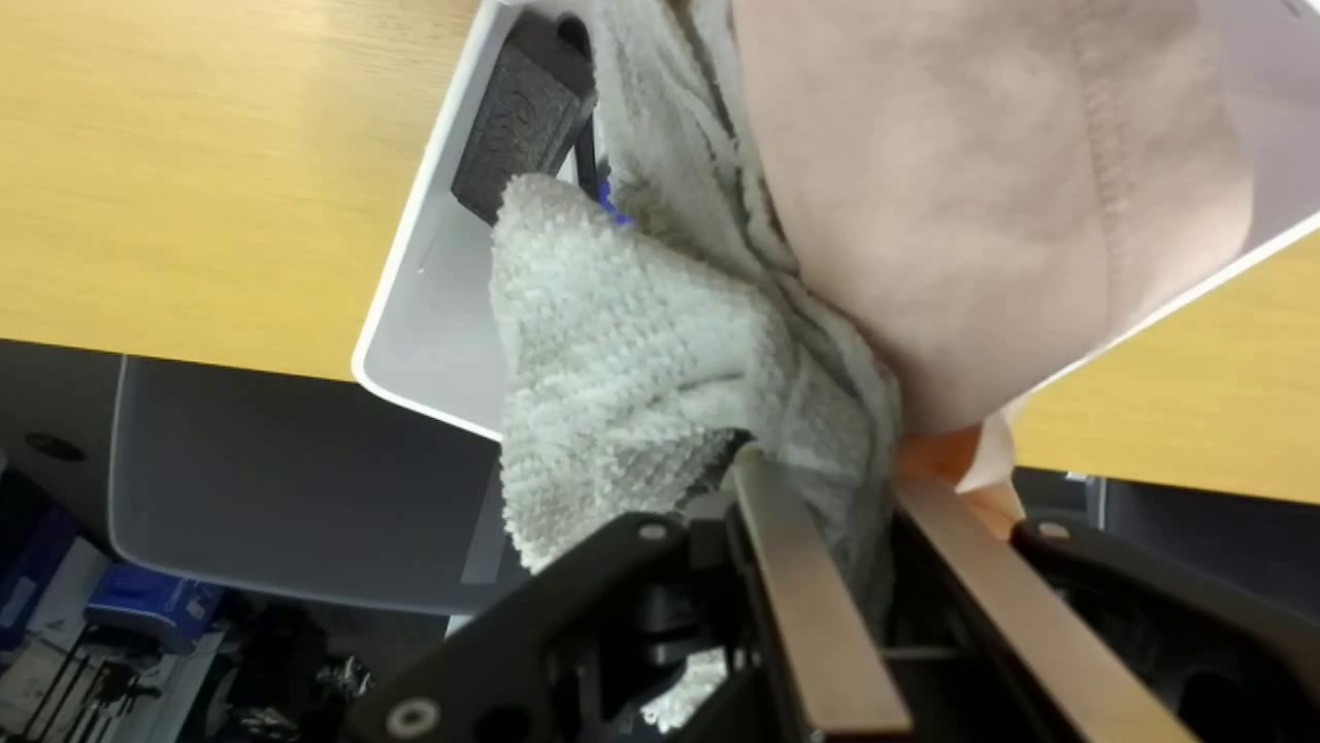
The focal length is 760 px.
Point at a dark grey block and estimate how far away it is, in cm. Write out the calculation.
Location: (521, 119)
Opposite edges: (481, 103), (570, 148)
Apparent size = √((570 - 481)² + (148 - 103)²) = 100 px
Actual size ≈ 5.3 cm
Distance from the camera = focal length × actual size / apparent size = 760 × 5.3 / 100 = 40.3 cm
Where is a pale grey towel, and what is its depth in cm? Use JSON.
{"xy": [629, 341], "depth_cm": 14.3}
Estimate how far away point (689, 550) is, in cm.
11.9
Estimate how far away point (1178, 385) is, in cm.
61.0
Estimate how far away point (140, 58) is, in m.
0.47
